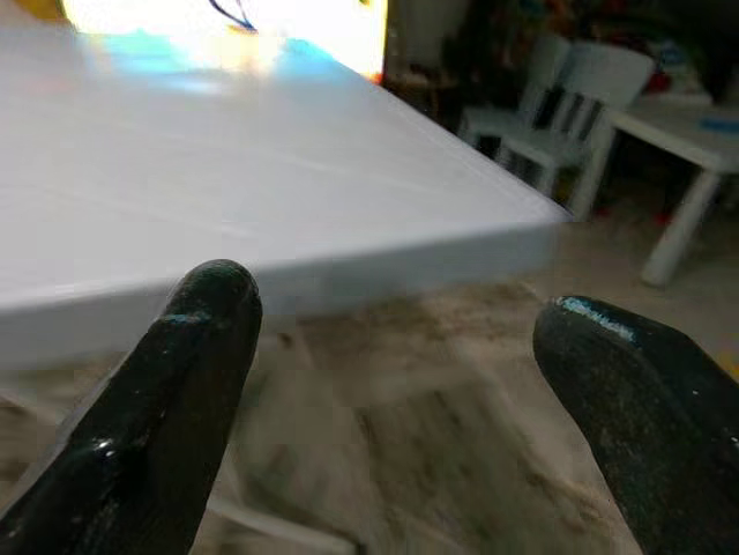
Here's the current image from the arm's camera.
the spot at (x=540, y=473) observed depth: 95.8 centimeters
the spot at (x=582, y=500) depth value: 92.2 centimeters
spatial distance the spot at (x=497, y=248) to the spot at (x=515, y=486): 78.4 centimeters
